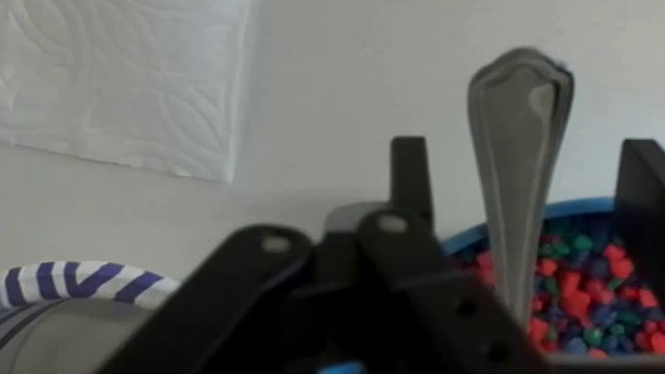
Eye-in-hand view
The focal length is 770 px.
Query: Which one is deeper in the image, the silver metal spoon at pixel (519, 155) or the spot at pixel (555, 286)? Use a full sentence.
Result: Of the two, the spot at pixel (555, 286) and the silver metal spoon at pixel (519, 155), the farther is the spot at pixel (555, 286).
Query: How far away does the spot at pixel (564, 14) sit from the point where this was shot? Use a full sentence.
Result: Along the camera's viewing axis, the spot at pixel (564, 14) is 22.7 centimeters out.
Query: Which has the larger depth value, the spot at pixel (650, 321) or the spot at pixel (264, 197)? Use a full sentence.
Result: Between the spot at pixel (650, 321) and the spot at pixel (264, 197), the object deeper in the scene is the spot at pixel (264, 197).
Query: What's the front-to-back distance from the spot at pixel (523, 371) to the spot at pixel (92, 266), relative to the camera? Use a full sentence.
Result: From the camera, the spot at pixel (92, 266) is more distant than the spot at pixel (523, 371) by 15.7 centimeters.
Query: What depth would a depth sensor at the camera report for the spot at pixel (484, 318)? Use a full sentence.
Result: The range from the camera to the spot at pixel (484, 318) is 9.6 centimeters.
Query: Give an estimate of the distance between the spot at pixel (564, 14) and the silver metal spoon at pixel (519, 155). Use a full sentence.
Result: The distance of the spot at pixel (564, 14) from the silver metal spoon at pixel (519, 155) is about 9.4 centimeters.
